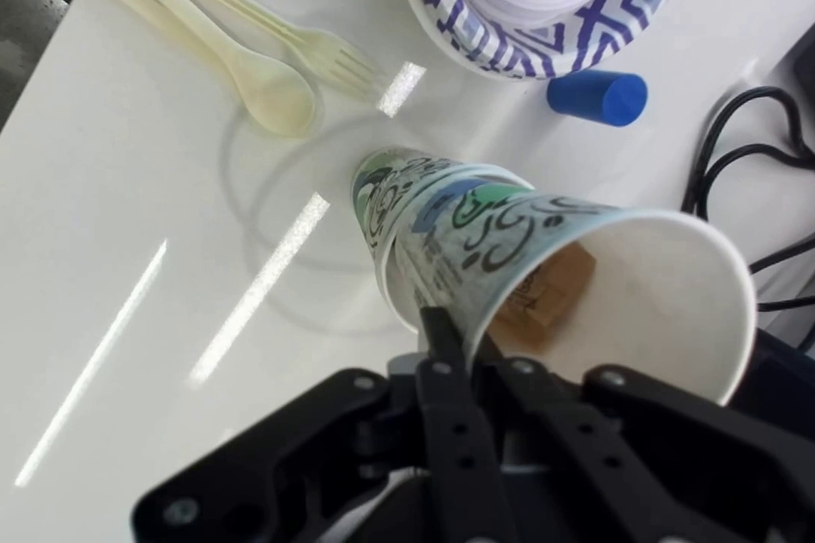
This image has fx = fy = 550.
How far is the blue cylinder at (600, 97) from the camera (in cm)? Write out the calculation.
Physical size ≈ 6.3 cm
Edges: (546, 92), (646, 102)
Apparent size = √((646 - 546)² + (102 - 92)²) = 100 px
Depth = focal length · physical size / apparent size = 550 · 6.3 / 100 = 34.6 cm
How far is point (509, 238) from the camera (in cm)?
15.2
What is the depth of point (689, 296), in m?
0.16
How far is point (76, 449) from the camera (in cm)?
39.6
